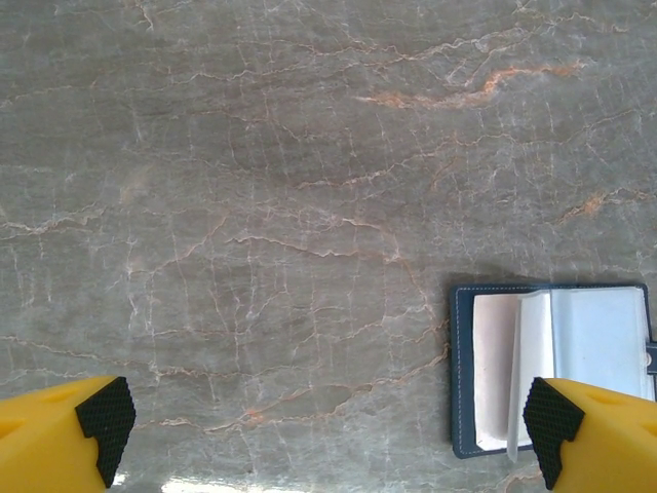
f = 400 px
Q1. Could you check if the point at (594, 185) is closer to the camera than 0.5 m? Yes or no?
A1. yes

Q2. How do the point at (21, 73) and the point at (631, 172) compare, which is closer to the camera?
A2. the point at (21, 73)

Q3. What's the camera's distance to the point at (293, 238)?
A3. 0.239 m

